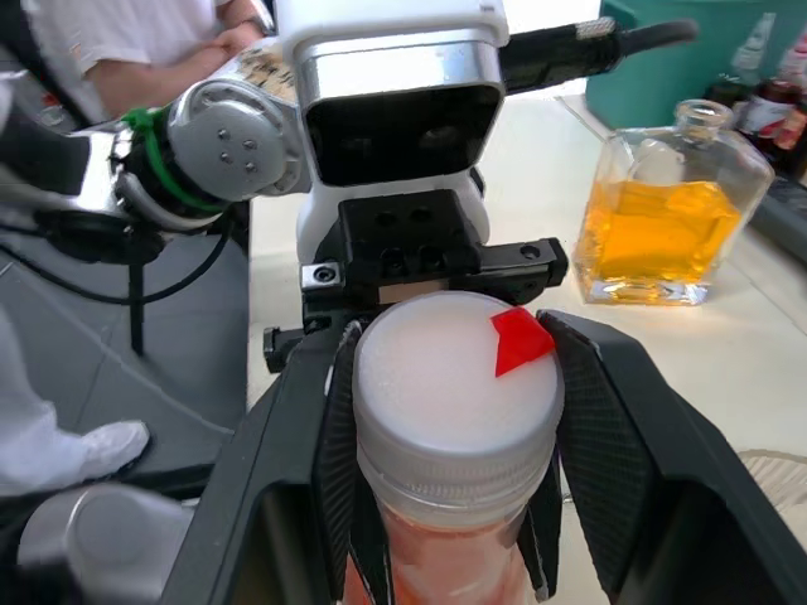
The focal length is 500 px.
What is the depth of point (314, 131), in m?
0.103
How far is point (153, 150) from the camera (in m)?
0.238
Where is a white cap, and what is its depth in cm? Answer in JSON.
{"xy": [458, 437], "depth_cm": 7.7}
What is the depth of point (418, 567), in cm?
10.1
